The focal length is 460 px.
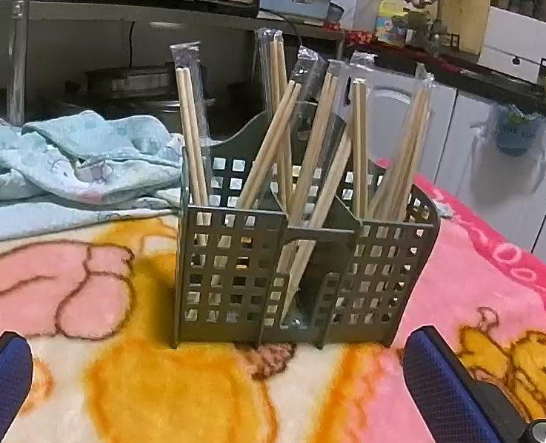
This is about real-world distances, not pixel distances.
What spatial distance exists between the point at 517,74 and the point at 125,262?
1.89m

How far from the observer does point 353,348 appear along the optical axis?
34.0cm

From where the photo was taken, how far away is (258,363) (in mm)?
307

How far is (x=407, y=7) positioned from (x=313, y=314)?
1.89 metres

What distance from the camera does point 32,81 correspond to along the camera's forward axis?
99.8 centimetres

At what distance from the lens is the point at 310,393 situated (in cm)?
29.0

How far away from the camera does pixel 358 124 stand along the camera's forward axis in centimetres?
32.8

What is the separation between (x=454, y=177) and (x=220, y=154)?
4.303 feet

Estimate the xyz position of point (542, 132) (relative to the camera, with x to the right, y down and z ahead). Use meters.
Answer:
(0.860, -0.270, 1.243)

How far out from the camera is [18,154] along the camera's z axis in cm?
43.6

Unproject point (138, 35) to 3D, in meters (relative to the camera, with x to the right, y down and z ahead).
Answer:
(-0.387, -0.558, 1.238)

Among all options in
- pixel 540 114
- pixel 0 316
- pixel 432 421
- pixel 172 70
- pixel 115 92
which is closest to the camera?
pixel 432 421

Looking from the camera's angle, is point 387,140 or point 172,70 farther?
point 387,140

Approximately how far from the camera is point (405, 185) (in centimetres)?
34.0

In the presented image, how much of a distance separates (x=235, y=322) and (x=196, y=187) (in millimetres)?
98

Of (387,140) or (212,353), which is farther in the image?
(387,140)

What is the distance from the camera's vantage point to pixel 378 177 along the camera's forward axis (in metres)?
0.36

